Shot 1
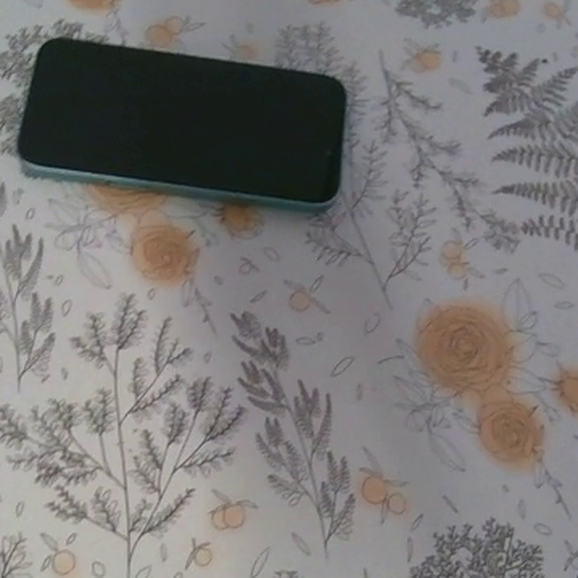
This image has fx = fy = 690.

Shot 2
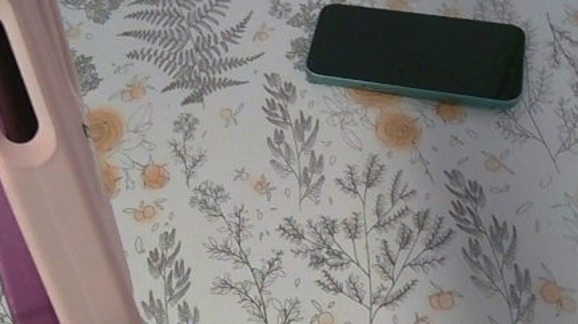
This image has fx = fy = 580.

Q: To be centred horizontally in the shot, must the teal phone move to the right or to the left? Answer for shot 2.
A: left
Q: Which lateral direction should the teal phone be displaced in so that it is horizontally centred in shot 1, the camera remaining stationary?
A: right
